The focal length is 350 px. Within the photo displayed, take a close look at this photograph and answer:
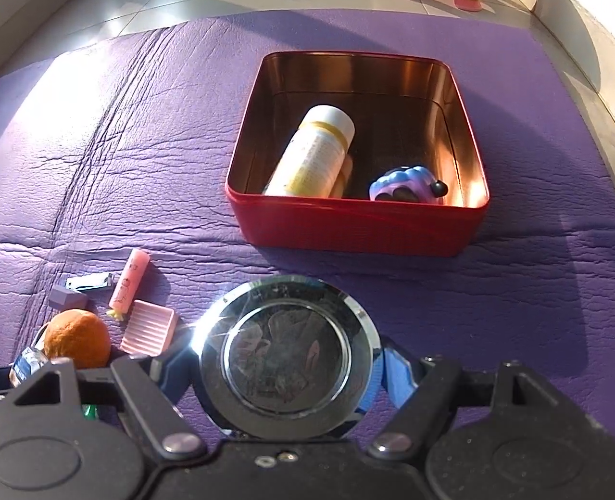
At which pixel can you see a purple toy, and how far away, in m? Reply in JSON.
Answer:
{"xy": [407, 185], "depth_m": 0.230}

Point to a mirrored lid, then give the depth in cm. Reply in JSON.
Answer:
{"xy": [287, 355], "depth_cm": 11.8}

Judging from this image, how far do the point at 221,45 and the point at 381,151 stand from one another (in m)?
0.297

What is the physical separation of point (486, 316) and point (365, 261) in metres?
0.105

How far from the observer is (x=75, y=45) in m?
0.577

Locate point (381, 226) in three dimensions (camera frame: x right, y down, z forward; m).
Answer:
(0.051, -0.016, 0.241)

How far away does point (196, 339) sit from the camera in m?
0.119

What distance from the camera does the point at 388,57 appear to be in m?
0.306

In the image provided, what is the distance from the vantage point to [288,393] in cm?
11.1

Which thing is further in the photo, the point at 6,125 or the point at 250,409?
the point at 6,125

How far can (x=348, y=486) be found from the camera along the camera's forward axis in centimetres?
4.7

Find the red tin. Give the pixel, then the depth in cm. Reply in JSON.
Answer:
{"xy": [358, 226], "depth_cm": 24.3}

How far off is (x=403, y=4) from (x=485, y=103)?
0.332 meters

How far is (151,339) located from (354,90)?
306 millimetres

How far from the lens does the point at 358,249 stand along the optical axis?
271 millimetres

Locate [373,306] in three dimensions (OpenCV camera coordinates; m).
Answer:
(0.049, 0.041, 0.256)

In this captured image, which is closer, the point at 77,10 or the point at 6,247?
the point at 6,247

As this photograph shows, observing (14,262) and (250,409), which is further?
(14,262)

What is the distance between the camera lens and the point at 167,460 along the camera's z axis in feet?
0.163

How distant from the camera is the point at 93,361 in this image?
8.38 inches
